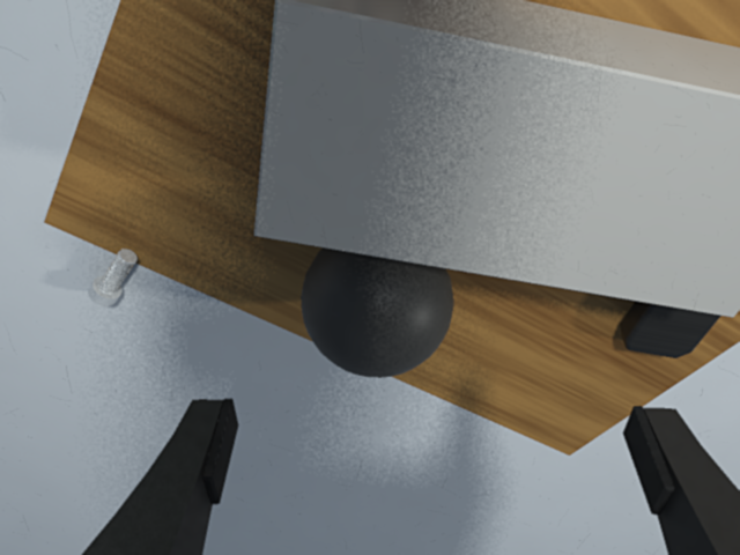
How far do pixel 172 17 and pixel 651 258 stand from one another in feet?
0.562

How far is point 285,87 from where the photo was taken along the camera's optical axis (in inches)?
6.36

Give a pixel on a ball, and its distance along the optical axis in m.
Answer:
[375,311], 0.207 m

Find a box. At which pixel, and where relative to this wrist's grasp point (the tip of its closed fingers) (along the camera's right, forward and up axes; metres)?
[507, 146], offset (0.025, 0.035, 0.067)

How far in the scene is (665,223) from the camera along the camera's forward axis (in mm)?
186

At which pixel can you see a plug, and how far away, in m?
[664,330], 0.264 m

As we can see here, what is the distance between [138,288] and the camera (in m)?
0.274

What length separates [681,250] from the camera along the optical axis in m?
0.192

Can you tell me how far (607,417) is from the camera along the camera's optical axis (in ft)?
1.062

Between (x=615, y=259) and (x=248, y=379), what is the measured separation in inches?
7.54

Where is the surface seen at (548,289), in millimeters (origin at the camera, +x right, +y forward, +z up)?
(78, 268, -5)

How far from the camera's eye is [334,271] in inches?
8.39

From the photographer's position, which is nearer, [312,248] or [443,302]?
[443,302]

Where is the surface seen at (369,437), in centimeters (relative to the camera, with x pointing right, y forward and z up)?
(0.0, 34.1, -8.9)

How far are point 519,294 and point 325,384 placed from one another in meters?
0.109

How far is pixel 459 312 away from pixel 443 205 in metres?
0.103

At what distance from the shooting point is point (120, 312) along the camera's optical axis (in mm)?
284

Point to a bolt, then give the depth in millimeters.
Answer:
(112, 279), 258 millimeters

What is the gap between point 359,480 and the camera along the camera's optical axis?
0.369m

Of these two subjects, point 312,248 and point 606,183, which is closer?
point 606,183

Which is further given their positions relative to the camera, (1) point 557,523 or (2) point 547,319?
(1) point 557,523
